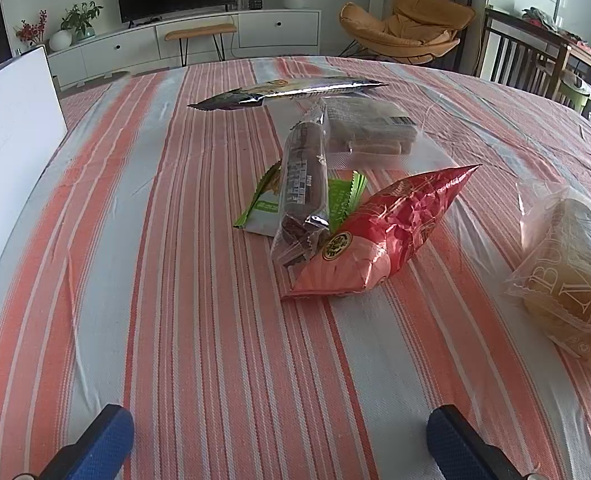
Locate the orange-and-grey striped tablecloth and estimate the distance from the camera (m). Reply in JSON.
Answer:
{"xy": [218, 372], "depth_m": 0.117}

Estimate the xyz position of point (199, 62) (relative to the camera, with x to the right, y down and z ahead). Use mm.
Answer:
(-678, -1356, 2268)

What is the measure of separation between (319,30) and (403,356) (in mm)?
2740

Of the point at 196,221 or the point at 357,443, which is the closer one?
the point at 357,443

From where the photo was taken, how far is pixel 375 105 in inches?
10.07

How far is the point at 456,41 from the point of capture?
5.076 feet

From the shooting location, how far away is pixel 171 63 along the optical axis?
2230 millimetres

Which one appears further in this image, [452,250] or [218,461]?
[452,250]

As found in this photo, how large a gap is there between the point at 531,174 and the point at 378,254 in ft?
0.742

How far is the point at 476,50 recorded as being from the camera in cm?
189.2

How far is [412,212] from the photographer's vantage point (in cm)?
14.6

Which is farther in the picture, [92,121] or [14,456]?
[92,121]

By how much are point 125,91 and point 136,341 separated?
0.363 meters

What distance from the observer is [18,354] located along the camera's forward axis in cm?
11.4

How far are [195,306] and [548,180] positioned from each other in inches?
12.03

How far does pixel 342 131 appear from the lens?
21.8cm

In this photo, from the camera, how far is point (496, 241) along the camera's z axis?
178mm

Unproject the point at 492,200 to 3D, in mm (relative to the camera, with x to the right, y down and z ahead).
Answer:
(134, -32, 209)
